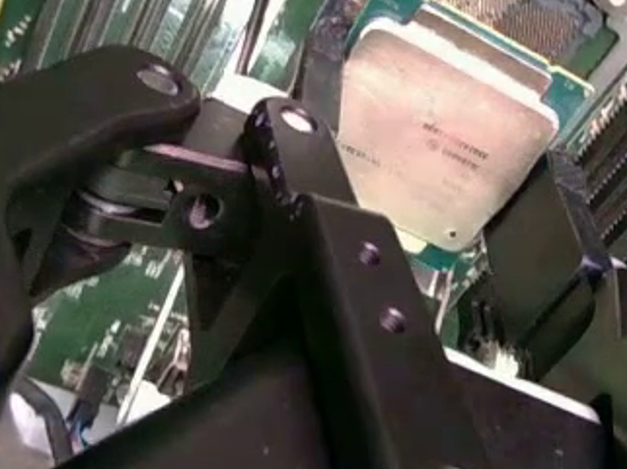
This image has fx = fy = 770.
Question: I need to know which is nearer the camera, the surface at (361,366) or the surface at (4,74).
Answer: surface at (361,366)

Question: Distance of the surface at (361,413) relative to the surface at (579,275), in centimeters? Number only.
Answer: 7.0

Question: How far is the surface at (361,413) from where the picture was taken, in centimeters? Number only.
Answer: 6.9

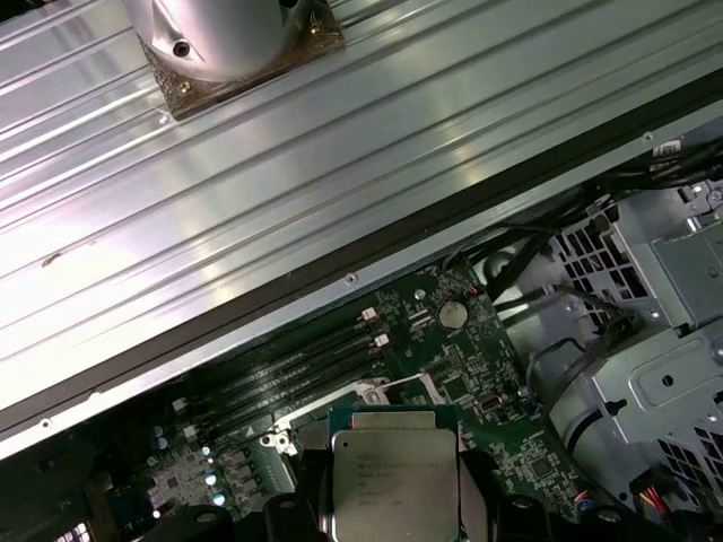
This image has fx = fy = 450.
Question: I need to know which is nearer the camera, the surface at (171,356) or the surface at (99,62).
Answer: surface at (171,356)

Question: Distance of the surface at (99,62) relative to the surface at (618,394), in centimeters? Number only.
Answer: 47.6

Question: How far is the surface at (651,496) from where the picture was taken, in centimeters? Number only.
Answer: 27.2

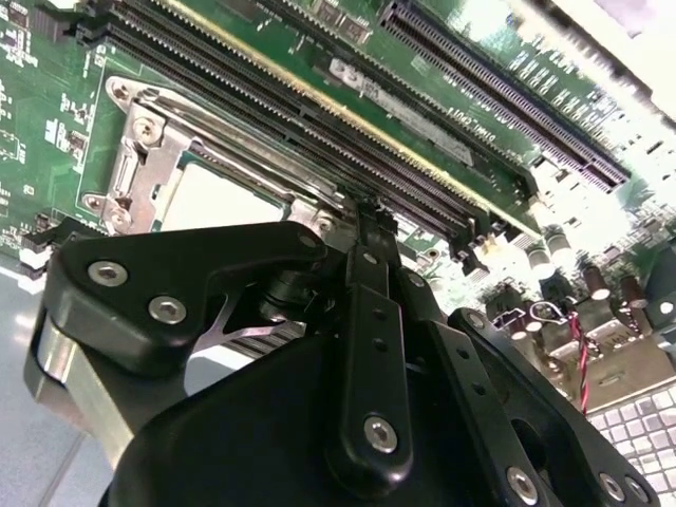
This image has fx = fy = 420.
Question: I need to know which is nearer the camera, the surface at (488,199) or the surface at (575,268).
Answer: surface at (488,199)

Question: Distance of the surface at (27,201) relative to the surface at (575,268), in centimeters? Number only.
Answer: 22.7

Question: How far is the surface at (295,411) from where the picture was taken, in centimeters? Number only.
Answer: 6.9

